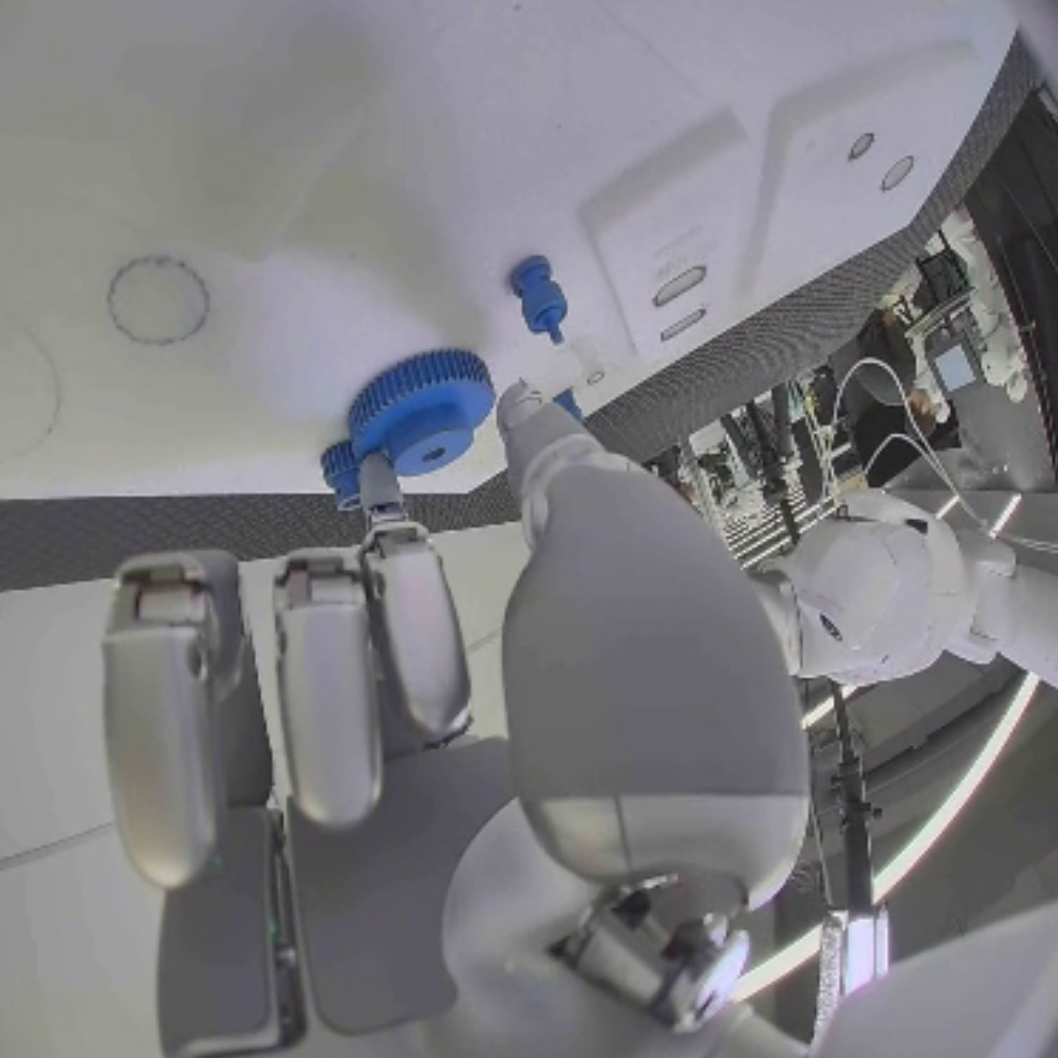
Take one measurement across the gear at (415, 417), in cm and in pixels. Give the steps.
Physical size ~ 5.5 cm
Edges: (356, 447), (488, 381)
Size in pixels = sqrt((488 - 356)**2 + (447 - 381)**2) = 148 px
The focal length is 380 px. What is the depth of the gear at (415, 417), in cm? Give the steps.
Distance from the camera = focal length * physical size / size in pixels = 380 * 5.5 / 148 = 14.1 cm
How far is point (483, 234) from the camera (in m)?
0.092
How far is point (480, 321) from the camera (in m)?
0.126
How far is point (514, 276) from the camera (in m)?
0.109
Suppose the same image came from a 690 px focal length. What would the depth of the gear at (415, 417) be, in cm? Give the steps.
Distance from the camera = focal length * physical size / size in pixels = 690 * 5.5 / 148 = 25.6 cm
